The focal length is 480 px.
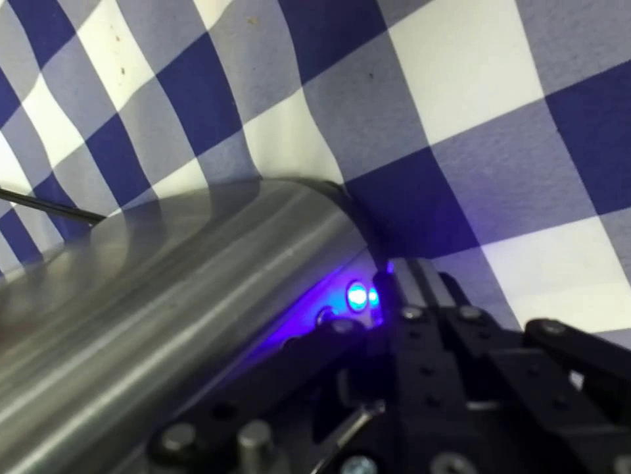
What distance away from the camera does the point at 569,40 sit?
15.1 cm

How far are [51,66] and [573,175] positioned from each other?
0.284 m

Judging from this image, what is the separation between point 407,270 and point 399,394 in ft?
0.240

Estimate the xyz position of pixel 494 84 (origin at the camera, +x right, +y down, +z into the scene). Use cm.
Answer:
(6.2, -5.3, 16.7)

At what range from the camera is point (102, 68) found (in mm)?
265

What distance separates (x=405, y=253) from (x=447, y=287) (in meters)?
0.067

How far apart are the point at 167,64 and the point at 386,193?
5.02 inches

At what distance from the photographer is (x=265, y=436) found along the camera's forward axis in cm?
8.4

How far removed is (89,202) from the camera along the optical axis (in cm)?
32.3

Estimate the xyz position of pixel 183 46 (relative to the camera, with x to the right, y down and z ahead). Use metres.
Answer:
(-0.063, -0.091, 0.231)

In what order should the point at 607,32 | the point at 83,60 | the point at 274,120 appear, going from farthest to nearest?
the point at 83,60
the point at 274,120
the point at 607,32

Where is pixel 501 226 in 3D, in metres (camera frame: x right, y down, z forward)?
(0.072, -0.004, 0.186)

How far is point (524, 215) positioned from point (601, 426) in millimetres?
113

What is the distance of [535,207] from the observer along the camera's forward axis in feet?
0.579

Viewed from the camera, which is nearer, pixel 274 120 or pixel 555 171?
pixel 555 171

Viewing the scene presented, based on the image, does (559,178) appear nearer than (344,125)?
Yes

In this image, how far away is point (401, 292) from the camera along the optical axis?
0.141m

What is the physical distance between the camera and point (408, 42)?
17.7 centimetres

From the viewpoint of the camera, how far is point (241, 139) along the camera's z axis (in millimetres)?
235

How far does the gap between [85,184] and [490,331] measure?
0.283 m

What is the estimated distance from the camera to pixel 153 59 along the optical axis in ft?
0.798

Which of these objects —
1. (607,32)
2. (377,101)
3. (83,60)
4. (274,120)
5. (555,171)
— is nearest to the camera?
(607,32)

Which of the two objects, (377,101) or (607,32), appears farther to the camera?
(377,101)
